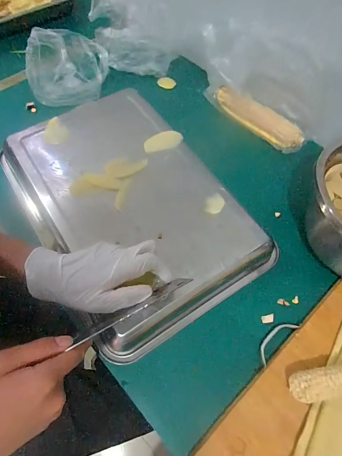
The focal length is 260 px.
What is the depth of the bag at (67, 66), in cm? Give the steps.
Opposite edges: (25, 66), (109, 66)
True size: about 18.8 cm
Size in the image = 109 - 25 = 84 px
Depth = focal length * true size / size in the image = 260 * 18.8 / 84 = 58.2 cm
